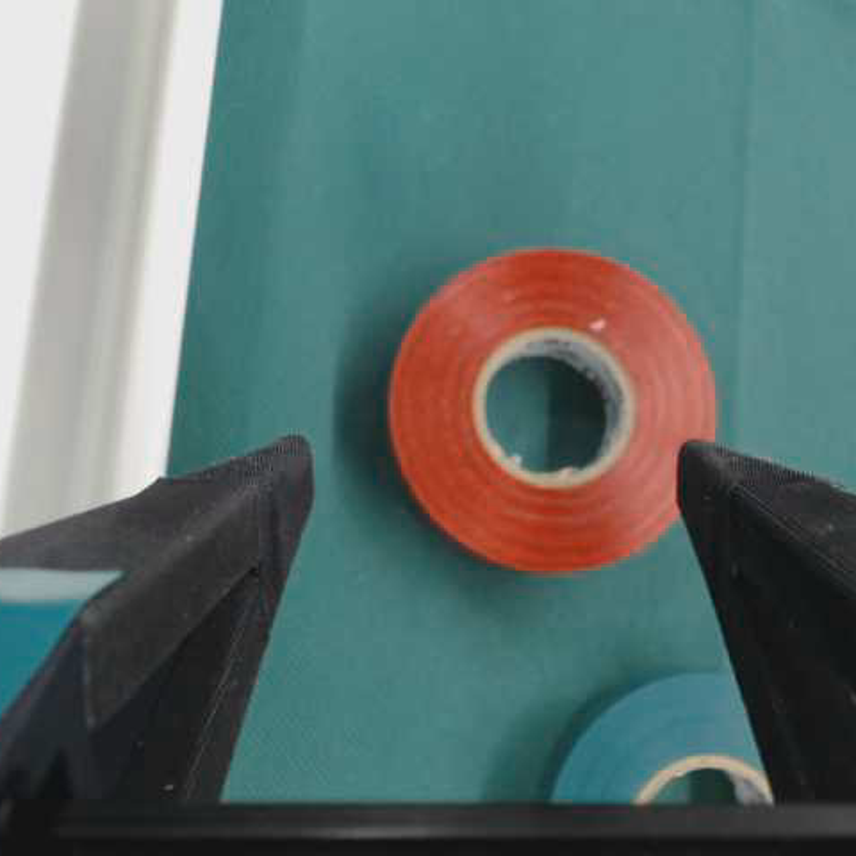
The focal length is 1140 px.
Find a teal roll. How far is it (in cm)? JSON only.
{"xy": [678, 726], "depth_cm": 24.5}
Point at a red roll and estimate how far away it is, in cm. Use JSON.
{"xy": [576, 307], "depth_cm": 25.7}
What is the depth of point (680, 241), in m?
0.282
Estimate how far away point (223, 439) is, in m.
0.260
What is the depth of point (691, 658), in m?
0.265
